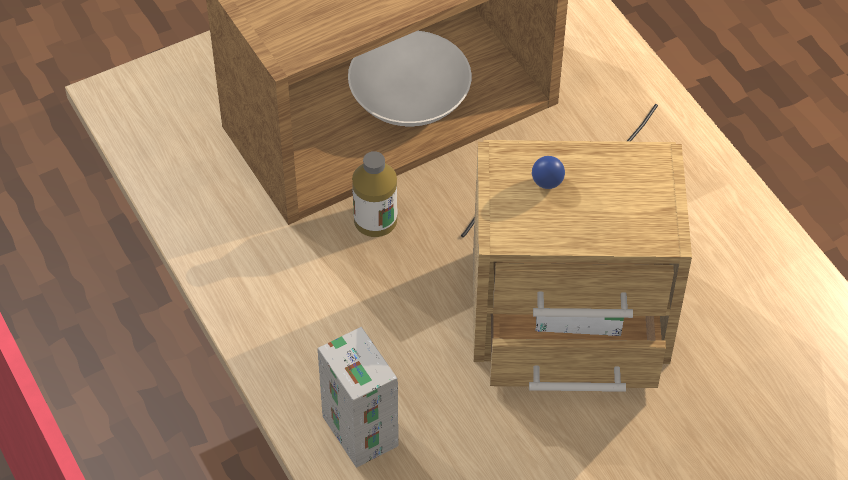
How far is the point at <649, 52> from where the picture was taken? Approximately 2.88 metres.
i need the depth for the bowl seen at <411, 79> 2.82 metres from the camera.
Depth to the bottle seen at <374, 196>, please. Roughly 2.59 metres from the viewpoint.
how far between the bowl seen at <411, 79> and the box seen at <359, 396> Approximately 0.67 metres.
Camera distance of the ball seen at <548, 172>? About 2.38 metres from the camera.
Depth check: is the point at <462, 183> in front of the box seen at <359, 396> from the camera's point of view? no
